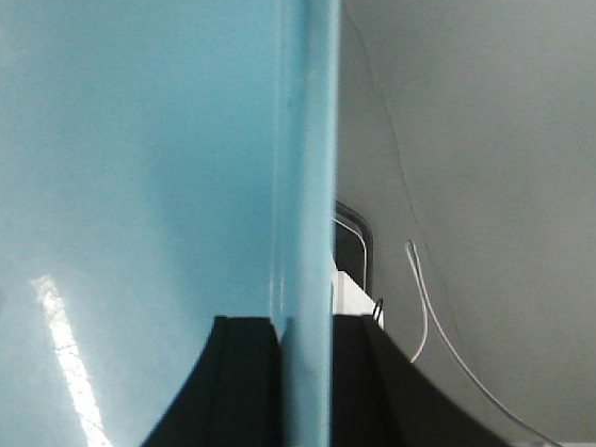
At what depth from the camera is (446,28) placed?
1.002 metres

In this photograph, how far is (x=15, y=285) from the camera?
0.580 ft

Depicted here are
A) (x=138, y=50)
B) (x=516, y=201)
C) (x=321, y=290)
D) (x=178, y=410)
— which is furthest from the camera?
(x=516, y=201)

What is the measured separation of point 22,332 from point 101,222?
0.152 ft

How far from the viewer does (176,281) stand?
176 mm

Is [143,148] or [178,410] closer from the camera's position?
[178,410]

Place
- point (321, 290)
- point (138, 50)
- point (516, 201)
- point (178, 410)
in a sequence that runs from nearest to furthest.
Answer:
point (178, 410) → point (321, 290) → point (138, 50) → point (516, 201)

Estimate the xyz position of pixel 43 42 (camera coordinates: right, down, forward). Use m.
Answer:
(-0.083, -0.059, 0.170)

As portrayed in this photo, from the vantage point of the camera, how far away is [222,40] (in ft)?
0.570

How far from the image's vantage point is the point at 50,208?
0.571 ft

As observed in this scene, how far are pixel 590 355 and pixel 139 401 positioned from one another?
1084 millimetres

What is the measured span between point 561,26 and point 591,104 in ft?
0.524

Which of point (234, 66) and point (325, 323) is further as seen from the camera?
point (234, 66)

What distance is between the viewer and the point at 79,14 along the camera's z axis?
0.170 m

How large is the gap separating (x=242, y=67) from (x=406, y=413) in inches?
5.17

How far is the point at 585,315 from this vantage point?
1055 millimetres

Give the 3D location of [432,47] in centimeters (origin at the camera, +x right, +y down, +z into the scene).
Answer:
(25.5, -33.6, 100.4)

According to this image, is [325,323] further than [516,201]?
No

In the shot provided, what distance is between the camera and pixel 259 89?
177mm

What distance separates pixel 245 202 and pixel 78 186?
0.182ft

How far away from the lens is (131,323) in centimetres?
17.7

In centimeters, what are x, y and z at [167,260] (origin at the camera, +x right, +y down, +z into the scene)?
(-4.3, 1.2, 17.5)

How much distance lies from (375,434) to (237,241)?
10.8 centimetres
